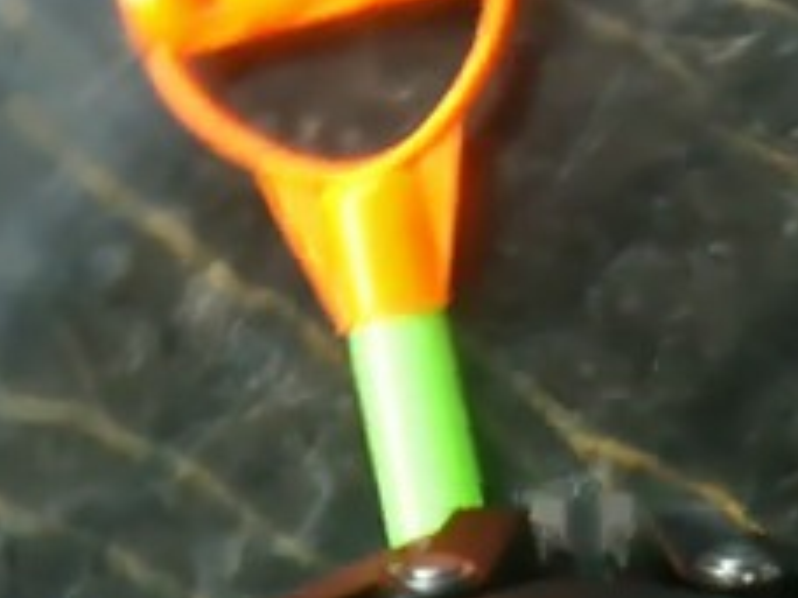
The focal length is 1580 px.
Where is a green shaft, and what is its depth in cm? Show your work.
Position in the image: (404, 347)
Edge pixels: (370, 435), (466, 416)
Span in the image = √((466 - 370)² + (435 - 416)²) = 98 px
Real span ≈ 1.9 cm
Depth = focal length × real span / span in the image = 1580 × 1.9 / 98 = 30.6 cm
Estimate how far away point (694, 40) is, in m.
0.328
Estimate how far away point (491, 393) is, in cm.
32.8
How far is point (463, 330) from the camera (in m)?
0.329
